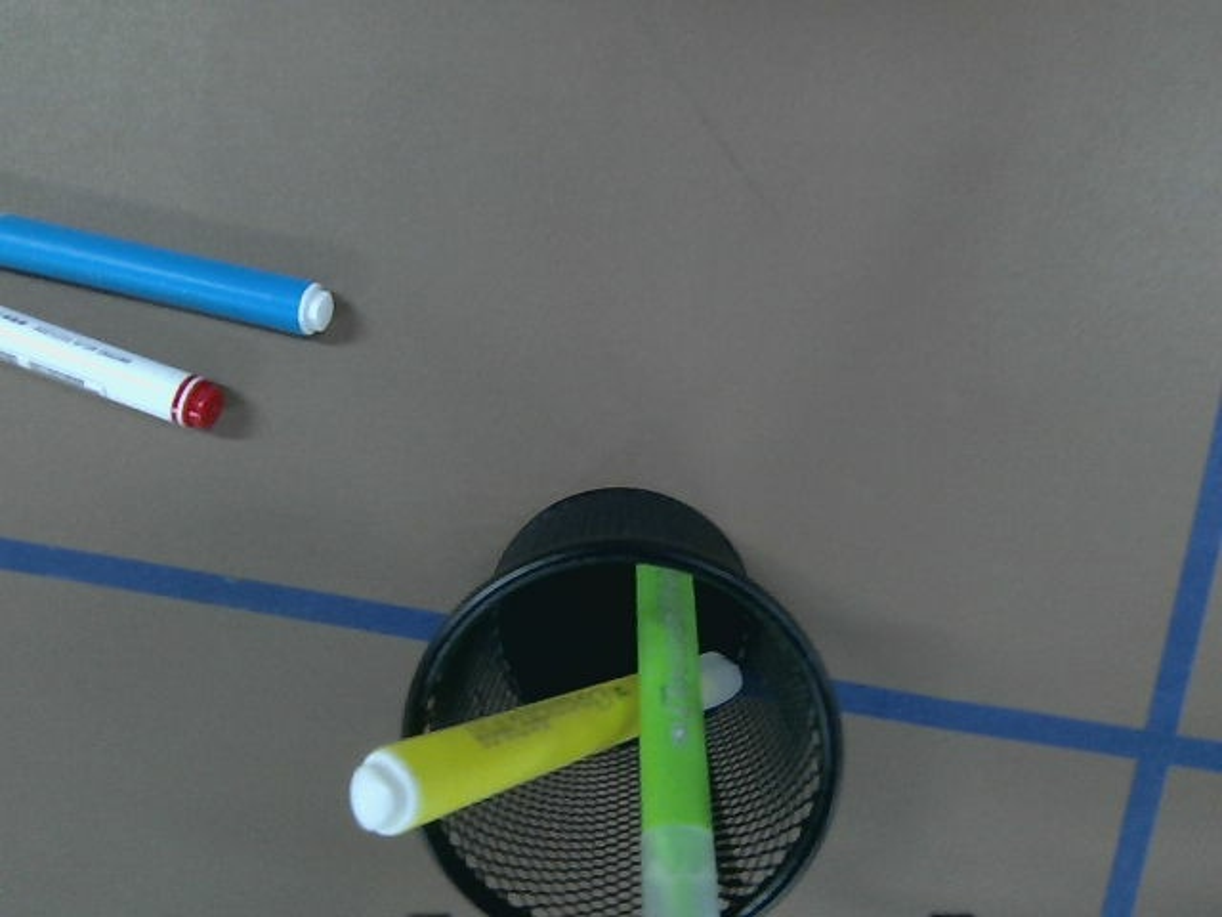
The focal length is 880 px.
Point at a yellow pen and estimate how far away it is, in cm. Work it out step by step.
Pixel: (422, 778)
Endpoints: (483, 717), (512, 786)
Span in the image = √((512 - 483)² + (786 - 717)²) = 75 px
True span ≈ 1.5 cm
Distance = focal length · true span / span in the image = 880 · 1.5 / 75 = 17.6 cm
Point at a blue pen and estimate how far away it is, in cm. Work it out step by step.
Pixel: (201, 285)
Endpoints: (158, 300), (169, 251)
Span in the image = √((169 - 158)² + (300 - 251)²) = 50 px
True span ≈ 1.4 cm
Distance = focal length · true span / span in the image = 880 · 1.4 / 50 = 24.6 cm
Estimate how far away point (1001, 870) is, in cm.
28.0
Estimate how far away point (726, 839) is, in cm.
20.4
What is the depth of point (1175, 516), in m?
0.267
